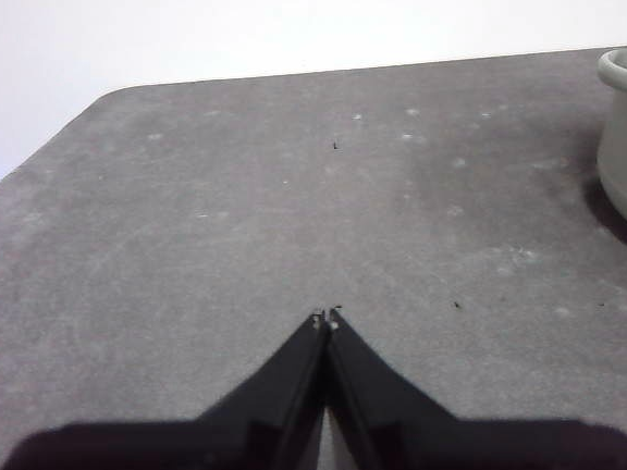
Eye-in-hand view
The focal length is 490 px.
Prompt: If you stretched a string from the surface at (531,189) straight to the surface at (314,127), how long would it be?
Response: 25.5 centimetres.

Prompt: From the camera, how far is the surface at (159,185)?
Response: 48.0 centimetres.

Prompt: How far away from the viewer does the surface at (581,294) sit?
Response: 30.5 centimetres.

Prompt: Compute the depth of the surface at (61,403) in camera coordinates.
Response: 27.4 centimetres.

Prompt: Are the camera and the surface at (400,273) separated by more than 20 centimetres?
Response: Yes.

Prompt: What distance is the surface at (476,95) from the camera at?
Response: 60.4 centimetres.

